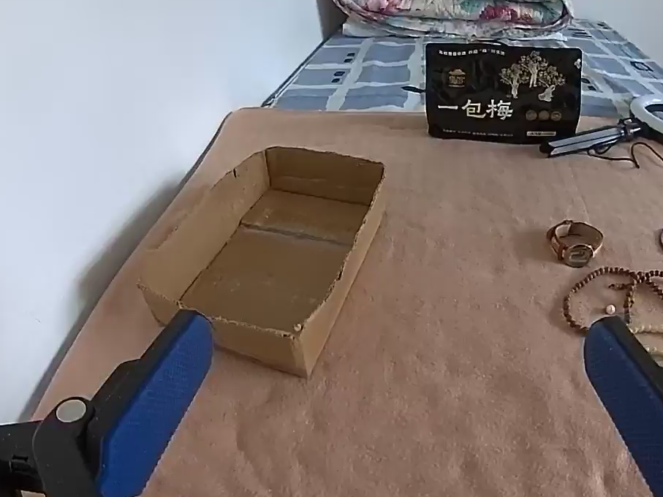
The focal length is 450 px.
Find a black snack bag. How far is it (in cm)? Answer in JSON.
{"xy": [483, 88], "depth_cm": 64.9}
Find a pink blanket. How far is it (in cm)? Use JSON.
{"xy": [446, 464], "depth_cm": 28.0}
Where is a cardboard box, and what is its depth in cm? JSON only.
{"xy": [267, 253], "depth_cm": 46.8}
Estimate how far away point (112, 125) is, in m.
0.454
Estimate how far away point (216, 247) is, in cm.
46.7
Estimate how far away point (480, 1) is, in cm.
122.7
